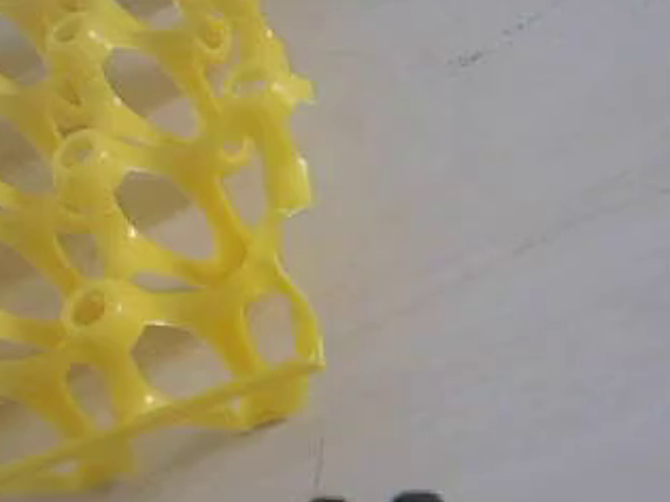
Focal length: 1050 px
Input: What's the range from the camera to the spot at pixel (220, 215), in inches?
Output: Somewhere near 11.3 inches.
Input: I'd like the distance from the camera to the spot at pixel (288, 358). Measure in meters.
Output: I'd estimate 0.273 meters.
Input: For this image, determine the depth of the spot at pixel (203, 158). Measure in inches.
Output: About 10.9 inches from the camera.
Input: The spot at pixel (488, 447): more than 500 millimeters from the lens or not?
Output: No
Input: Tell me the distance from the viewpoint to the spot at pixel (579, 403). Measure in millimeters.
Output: 236 millimeters or so.
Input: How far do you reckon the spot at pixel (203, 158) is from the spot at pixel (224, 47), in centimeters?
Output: I get 5.3 centimeters.
